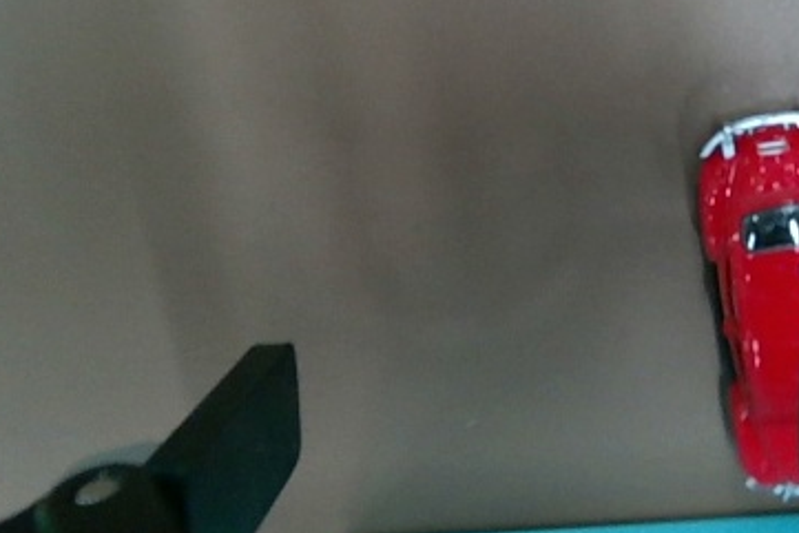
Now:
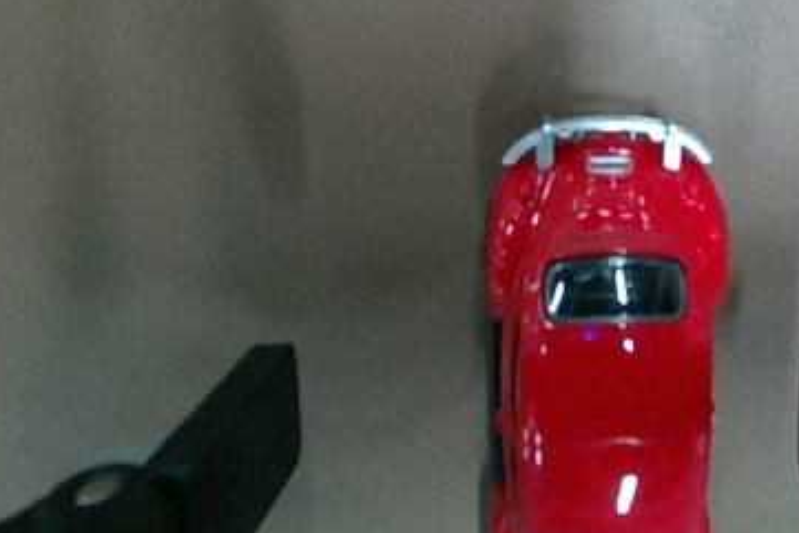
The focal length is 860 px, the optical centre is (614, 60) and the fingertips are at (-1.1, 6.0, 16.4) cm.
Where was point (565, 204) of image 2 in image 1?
[746, 179]
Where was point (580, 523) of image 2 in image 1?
[791, 395]
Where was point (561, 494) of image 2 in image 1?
[775, 378]
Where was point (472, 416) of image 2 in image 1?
[708, 332]
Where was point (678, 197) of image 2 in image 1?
out of view
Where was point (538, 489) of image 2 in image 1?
[760, 376]
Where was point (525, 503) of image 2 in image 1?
[752, 385]
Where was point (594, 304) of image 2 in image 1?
[777, 242]
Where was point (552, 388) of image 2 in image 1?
[758, 303]
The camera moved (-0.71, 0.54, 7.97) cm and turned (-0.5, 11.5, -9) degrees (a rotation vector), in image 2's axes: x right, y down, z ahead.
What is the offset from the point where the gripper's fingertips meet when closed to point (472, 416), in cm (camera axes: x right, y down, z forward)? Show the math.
In image 1: (708, 332)
Lens distortion: small
With the camera's turn undone = (708, 332) rotated by (0.5, -11.5, 9) degrees = (492, 322)
Parallax in y = 322 - 416 = -94 px
Pixels from centre = 322 - 60 = 262 px
Depth = (focal length × move down - pixels from centre × move ahead) / parallax = (860 × 0.54 - 262 × 7.97) / (-94) = (464.4 - 2088.14) / (-94) = -1623.74 / (-94) = 17.3 cm
Right of the camera = (x - centre x) × depth / focal length = (472 - 614) × 17.3 / 860 = -2.9 cm
Down from the camera = (y - centre y) × depth / focal length = (416 - 60) × 17.3 / 860 = 7.2 cm
Offset = (right, down, depth) - fingertips = (-2.9, 7.2, 17.3) - (-1.1, 6.0, 16.4) = (-1.8, 1.2, 0.9) cm
Would the fingertips close on that exact spot? maybe
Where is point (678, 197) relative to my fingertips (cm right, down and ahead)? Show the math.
In image 1: out of view, so can't triangulate
Estimated depth ≈ 15.4 cm
Right of the camera = (x - centre x) × depth / focal length = (678 - 614) × 15.4 / 860 = 1.1 cm
Down from the camera = (y - centre y) × depth / focal length = (197 - 60) × 15.4 / 860 = 2.5 cm
Offset = (right, down, depth) - fingertips = (1.1, 2.5, 15.4) - (-1.1, 6.0, 16.4) = (2.2, -3.5, -1.0) cm
Would the fingertips close on that exact spot? no
